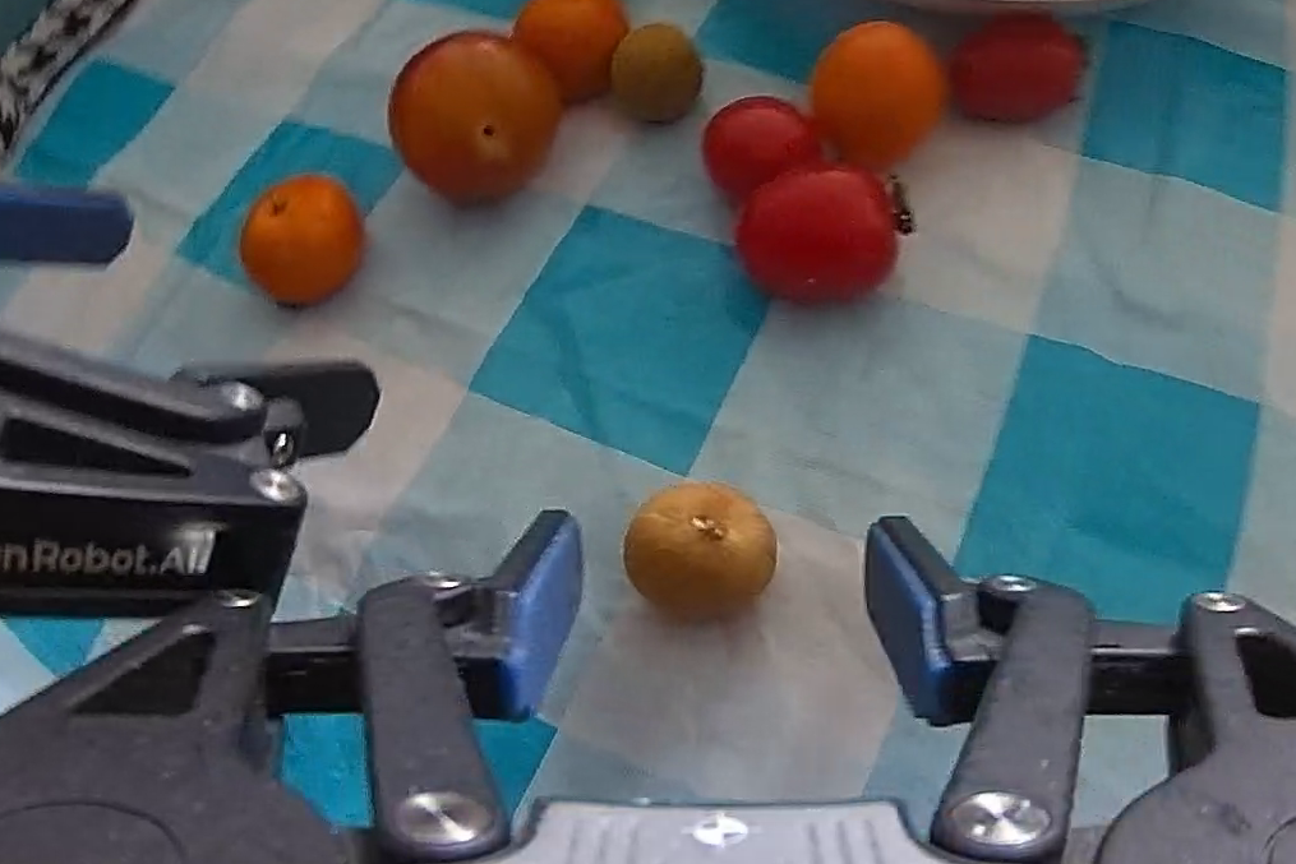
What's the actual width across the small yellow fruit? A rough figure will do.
3cm
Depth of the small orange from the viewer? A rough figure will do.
22cm
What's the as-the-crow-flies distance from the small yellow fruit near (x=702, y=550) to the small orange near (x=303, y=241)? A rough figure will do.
13cm
